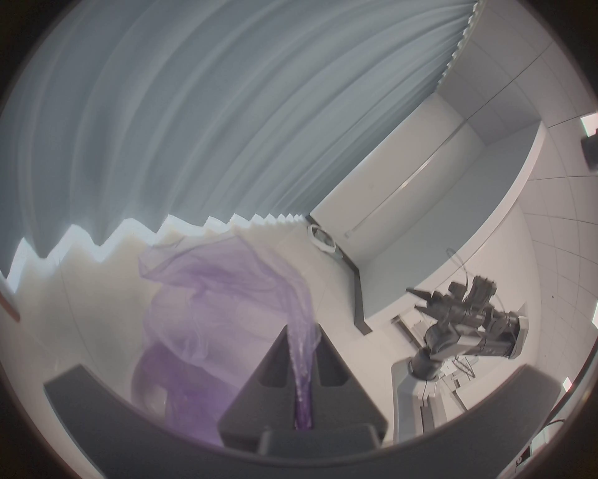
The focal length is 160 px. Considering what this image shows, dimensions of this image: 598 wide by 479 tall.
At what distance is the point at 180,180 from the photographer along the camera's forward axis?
41.9cm

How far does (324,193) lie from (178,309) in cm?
182.4

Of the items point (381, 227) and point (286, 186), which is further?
point (381, 227)

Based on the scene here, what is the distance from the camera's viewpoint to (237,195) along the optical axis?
771 millimetres

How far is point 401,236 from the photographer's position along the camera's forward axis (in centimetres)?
190.6

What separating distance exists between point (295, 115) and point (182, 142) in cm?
47.1

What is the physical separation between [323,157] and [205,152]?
0.81 meters

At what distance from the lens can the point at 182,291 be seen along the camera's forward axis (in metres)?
0.45

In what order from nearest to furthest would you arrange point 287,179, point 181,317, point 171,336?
point 171,336 → point 181,317 → point 287,179

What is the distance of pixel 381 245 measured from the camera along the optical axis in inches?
79.07

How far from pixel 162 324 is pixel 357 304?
1.47m

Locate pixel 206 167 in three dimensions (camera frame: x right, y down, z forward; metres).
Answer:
(-0.346, -0.270, 0.523)

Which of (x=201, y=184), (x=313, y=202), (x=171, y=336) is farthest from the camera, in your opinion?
(x=313, y=202)

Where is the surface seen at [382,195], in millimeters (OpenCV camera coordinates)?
(1075, -562, 1899)

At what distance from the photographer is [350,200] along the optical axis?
2031 millimetres

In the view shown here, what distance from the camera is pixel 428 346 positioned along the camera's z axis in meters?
0.30

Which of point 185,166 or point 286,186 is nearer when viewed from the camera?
point 185,166

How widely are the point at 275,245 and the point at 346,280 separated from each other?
3.155ft

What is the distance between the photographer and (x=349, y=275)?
189.4cm

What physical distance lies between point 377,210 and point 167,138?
2.14 meters

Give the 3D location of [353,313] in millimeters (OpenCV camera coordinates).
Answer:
(480, 639, 1284)

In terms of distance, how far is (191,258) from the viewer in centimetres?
57.2

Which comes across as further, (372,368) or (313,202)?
(313,202)
